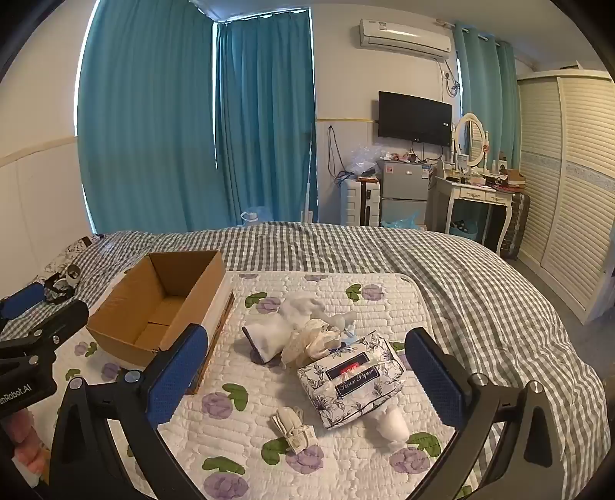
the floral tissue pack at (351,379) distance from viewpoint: 9 in.
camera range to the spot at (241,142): 79 in.
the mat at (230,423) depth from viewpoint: 9 in.
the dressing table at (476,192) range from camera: 62 in.
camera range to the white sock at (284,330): 13 in.
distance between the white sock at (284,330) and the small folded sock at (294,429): 6 in.
